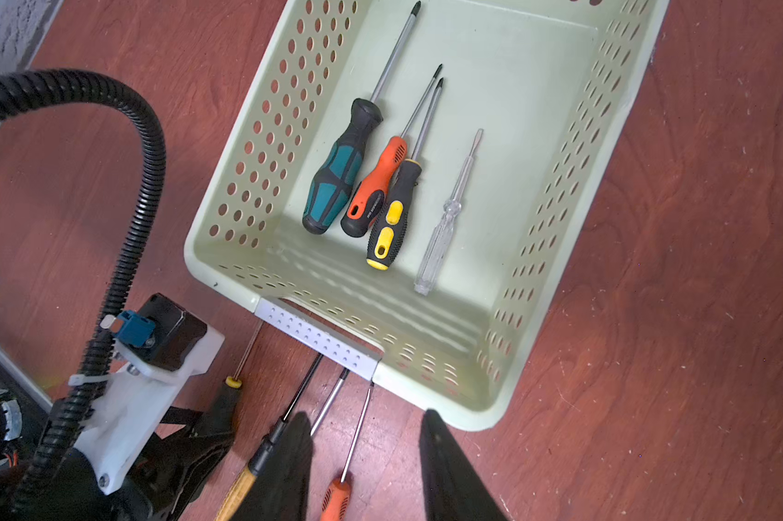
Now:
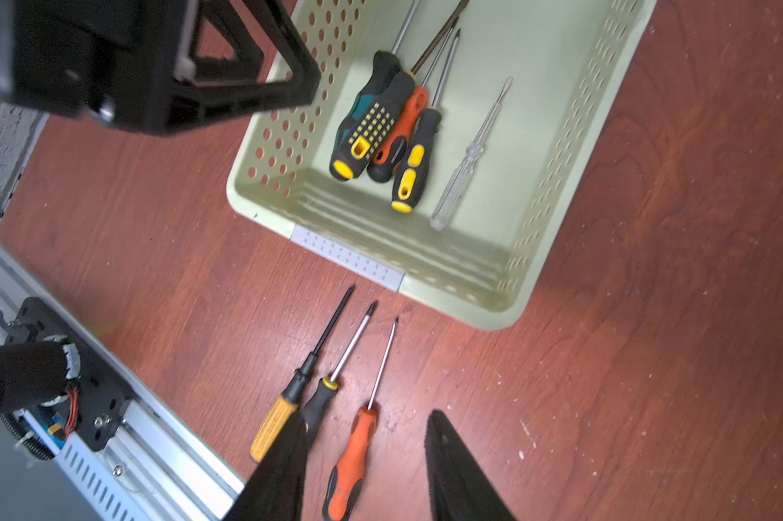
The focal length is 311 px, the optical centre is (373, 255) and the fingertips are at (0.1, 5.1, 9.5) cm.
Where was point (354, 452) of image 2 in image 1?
out of view
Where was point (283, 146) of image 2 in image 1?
[251, 197]
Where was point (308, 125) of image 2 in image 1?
[279, 172]
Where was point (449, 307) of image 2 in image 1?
[428, 401]
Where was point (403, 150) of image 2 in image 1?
[380, 205]
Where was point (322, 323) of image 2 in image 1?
[293, 383]
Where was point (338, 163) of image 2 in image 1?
[311, 217]
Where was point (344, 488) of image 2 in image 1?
out of view
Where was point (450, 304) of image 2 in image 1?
[427, 398]
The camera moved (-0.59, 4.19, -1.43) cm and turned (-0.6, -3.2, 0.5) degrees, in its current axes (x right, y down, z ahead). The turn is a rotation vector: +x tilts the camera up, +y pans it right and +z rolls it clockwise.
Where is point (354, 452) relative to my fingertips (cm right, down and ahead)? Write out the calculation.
Match in image 1: out of view, so can't triangulate
Depth by eye ≈ 24.8 cm
Right of the camera ≈ -1.5 cm
Down from the camera ≈ 14.7 cm
From the fingertips = (right, down, depth) − fingertips = (-1.5, 14.7, 24.8) − (0.1, 5.1, 9.5) = (-1.6, 9.6, 15.3) cm
Between the fingers? no
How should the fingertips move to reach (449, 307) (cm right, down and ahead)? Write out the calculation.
Match in image 1: (428, 401)
Lens distortion: small
With the camera's turn undone = (428, 401) rotated by (0.6, 3.2, -0.5) degrees = (447, 398)
Shift in y = 398 − 307 = 91 px
Pixels from centre = 398 − 255 = 143 px
Depth = (focal length × move down − pixels from centre × move ahead) ÷ shift = (311 × 4.19 − 143 × (-1.43)) ÷ 91 = (1303.09 − (-204.49)) ÷ 91 = 1507.58 ÷ 91 = 16.6 cm
Right of the camera ≈ 4.1 cm
Down from the camera ≈ 2.6 cm
From the fingertips = (right, down, depth) − fingertips = (4.1, 2.6, 16.6) − (0.1, 5.1, 9.5) = (4.0, -2.5, 7.1) cm
Between the fingers? no
